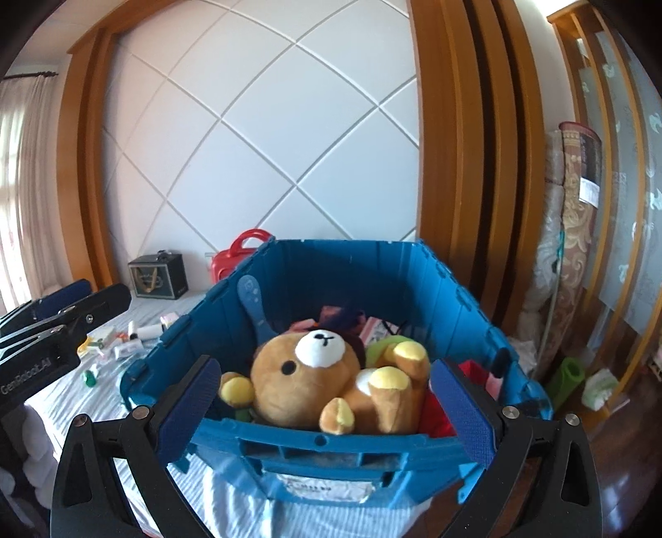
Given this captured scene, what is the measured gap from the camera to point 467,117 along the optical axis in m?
0.576

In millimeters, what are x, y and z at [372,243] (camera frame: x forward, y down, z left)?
(654, -101, -122)

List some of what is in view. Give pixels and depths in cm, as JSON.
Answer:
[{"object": "brown bear plush", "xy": [332, 373], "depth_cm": 20.8}, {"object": "blue plastic crate", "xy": [332, 445], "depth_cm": 15.4}]

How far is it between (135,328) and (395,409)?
899 millimetres

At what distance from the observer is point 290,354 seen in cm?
22.5

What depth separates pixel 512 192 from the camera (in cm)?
64.8

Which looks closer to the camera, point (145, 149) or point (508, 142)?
point (508, 142)

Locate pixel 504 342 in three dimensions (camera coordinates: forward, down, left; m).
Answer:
(0.227, 0.067, -0.199)

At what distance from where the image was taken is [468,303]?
0.325 metres

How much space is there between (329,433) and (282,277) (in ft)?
1.822

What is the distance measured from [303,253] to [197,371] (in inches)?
23.78

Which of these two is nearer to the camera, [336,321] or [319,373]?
[319,373]

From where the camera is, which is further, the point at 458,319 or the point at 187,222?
the point at 187,222

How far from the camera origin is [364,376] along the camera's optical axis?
0.203 m

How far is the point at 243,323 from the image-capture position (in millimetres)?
439

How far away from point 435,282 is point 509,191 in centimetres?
53.7

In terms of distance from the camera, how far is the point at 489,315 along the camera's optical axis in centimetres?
84.2

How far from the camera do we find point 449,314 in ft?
1.248
